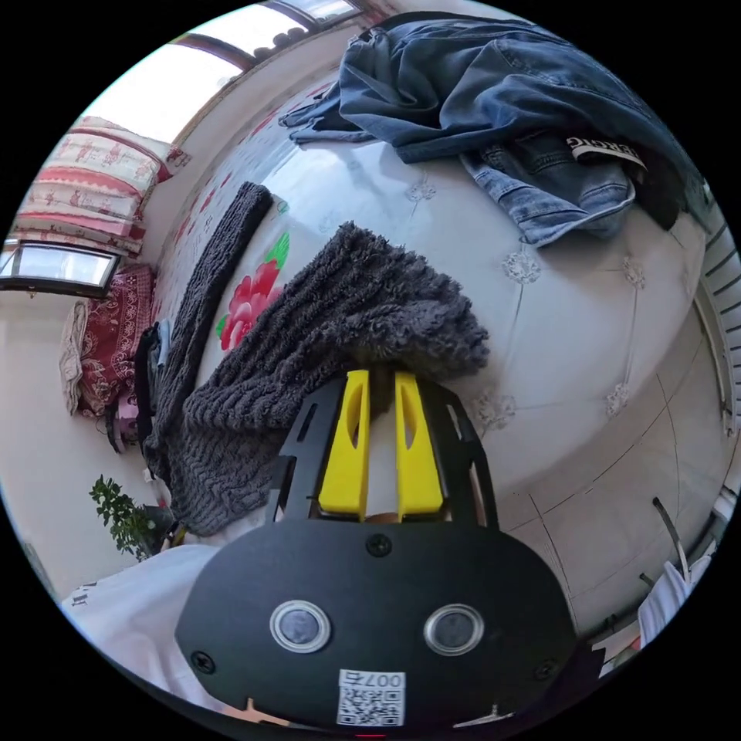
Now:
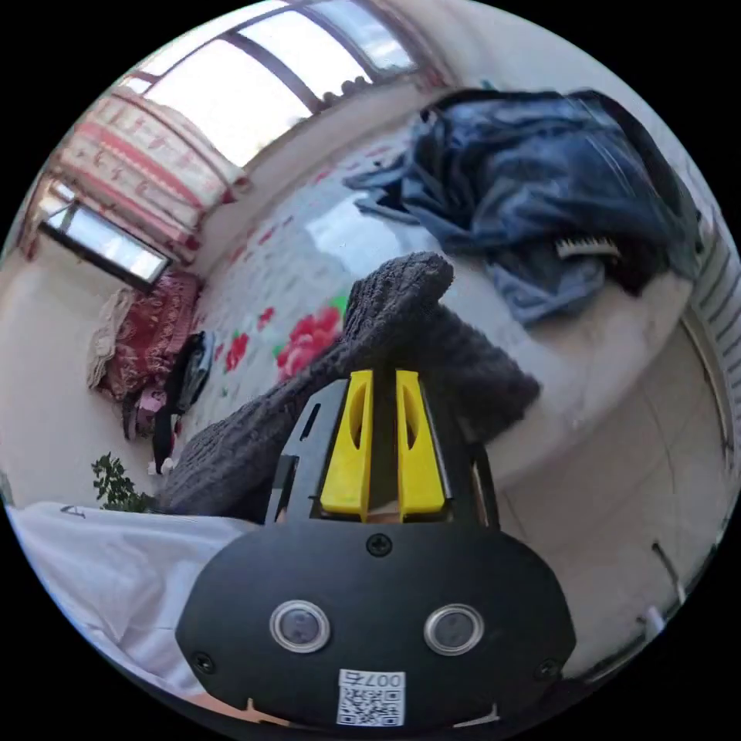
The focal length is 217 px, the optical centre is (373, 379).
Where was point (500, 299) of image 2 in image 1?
[496, 212]
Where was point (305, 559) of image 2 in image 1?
on the gripper
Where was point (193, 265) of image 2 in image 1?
[142, 255]
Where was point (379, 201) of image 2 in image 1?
[317, 126]
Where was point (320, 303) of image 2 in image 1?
[257, 259]
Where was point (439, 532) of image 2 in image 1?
on the gripper
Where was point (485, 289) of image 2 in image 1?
[471, 199]
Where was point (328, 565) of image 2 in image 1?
on the gripper
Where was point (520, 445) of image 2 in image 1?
[545, 433]
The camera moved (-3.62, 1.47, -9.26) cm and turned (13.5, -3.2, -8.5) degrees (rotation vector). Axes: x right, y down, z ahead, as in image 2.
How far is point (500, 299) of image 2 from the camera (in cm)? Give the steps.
Same point in image 1: (496, 212)
Lens distortion: too large to triangulate
Depth: about 26.0 cm
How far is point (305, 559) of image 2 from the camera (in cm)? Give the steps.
Same point in image 1: it moves with the camera, so can't triangulate
Depth: about 4.2 cm
